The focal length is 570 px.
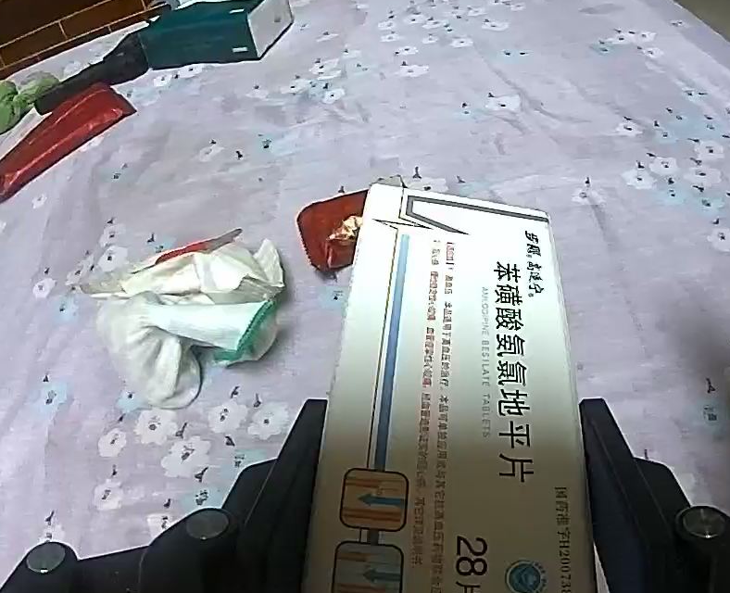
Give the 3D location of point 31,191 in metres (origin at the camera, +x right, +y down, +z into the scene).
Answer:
(-0.318, -0.092, 0.465)

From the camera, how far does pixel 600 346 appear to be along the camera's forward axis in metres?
0.254

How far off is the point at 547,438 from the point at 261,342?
0.201 metres

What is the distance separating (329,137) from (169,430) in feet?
0.783

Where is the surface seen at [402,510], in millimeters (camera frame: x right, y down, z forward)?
(6, 38, 95)

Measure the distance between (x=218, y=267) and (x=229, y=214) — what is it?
10.0cm

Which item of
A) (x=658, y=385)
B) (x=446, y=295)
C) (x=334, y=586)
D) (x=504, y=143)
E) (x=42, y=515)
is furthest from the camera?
(x=504, y=143)

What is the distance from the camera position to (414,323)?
0.122 metres

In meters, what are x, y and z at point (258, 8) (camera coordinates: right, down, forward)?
(-0.114, -0.279, 0.506)

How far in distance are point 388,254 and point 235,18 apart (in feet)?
1.520

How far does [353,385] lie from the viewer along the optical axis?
0.366 ft

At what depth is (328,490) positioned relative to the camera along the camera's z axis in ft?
0.320

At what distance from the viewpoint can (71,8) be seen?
3.170 feet

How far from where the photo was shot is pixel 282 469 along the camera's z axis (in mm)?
97

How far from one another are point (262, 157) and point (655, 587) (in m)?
0.390

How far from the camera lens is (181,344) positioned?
0.263m

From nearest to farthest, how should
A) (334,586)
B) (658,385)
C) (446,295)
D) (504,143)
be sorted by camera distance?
(334,586)
(446,295)
(658,385)
(504,143)

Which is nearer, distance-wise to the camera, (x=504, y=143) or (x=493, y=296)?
(x=493, y=296)

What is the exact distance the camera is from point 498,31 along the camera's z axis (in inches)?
18.85

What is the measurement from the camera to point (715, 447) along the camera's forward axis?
207mm

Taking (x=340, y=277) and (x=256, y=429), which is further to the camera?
(x=340, y=277)

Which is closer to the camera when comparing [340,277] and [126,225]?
[340,277]

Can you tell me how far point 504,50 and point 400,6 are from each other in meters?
0.164
